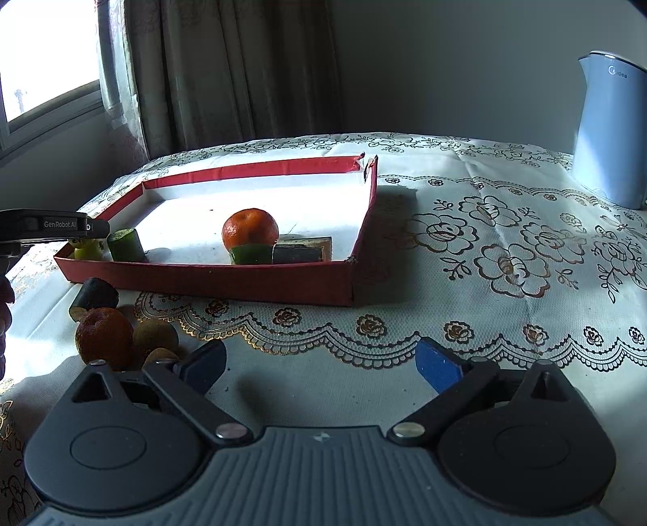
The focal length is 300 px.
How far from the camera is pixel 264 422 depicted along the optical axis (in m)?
0.133

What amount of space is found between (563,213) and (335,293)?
28.6 centimetres

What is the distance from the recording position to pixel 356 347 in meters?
0.165

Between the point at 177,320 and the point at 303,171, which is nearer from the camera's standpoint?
the point at 177,320

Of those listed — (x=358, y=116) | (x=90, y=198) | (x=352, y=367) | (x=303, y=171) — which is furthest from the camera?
(x=358, y=116)

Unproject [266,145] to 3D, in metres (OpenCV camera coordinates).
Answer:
(-0.104, -0.237, 0.543)

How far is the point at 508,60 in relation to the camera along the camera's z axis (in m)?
0.699

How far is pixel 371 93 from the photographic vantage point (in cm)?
107.1

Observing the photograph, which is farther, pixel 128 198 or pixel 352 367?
pixel 128 198

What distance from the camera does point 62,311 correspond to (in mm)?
213

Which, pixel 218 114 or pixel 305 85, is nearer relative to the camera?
pixel 218 114

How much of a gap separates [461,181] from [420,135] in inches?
9.56

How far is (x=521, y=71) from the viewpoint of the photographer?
27.18 inches

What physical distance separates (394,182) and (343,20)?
3.578ft

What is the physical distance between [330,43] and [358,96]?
271 millimetres

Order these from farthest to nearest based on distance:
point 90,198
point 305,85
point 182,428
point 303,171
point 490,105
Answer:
point 305,85 > point 490,105 > point 90,198 > point 303,171 > point 182,428

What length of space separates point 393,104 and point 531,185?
2.999 feet

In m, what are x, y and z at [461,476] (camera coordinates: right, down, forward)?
(0.025, 0.036, 0.040)

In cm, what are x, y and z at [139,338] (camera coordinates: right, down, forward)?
(-10.5, 4.0, 15.1)

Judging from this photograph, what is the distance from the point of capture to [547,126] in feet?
2.391

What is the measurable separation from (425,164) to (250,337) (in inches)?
13.24

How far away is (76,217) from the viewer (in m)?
0.168

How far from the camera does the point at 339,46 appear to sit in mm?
1014
